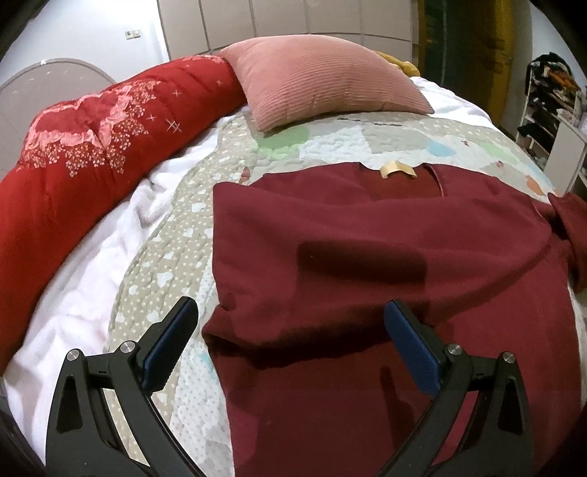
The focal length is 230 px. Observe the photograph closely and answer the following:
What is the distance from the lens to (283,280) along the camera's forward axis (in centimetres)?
15.2

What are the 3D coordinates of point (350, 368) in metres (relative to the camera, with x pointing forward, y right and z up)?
(0.120, 0.037, -0.079)

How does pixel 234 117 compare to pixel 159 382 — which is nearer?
pixel 159 382

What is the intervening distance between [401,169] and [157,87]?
45.4 cm

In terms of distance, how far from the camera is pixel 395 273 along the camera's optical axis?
0.473ft

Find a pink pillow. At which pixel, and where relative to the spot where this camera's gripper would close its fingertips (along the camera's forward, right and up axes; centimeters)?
(323, 84), offset (17.4, 5.4, 28.9)

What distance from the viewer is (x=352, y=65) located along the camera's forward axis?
0.307 m

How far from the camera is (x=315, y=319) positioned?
0.132 metres

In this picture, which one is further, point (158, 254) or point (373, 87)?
point (373, 87)

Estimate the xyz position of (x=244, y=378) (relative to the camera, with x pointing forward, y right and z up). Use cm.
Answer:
(12.3, -2.9, -8.8)

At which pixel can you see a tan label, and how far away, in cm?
[395,167], 23.8 cm

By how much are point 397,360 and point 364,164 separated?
237 millimetres

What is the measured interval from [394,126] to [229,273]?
359 mm

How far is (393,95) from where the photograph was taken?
356 mm

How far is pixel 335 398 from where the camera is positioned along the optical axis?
0.109 meters

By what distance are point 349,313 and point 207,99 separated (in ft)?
1.554

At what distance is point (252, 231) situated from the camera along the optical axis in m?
0.173

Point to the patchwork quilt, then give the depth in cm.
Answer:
(176,250), 21.1 cm

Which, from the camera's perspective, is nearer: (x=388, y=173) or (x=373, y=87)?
(x=388, y=173)

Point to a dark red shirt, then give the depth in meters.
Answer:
[367,250], 0.150 meters

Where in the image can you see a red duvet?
(92, 147)

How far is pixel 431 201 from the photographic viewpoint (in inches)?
7.66
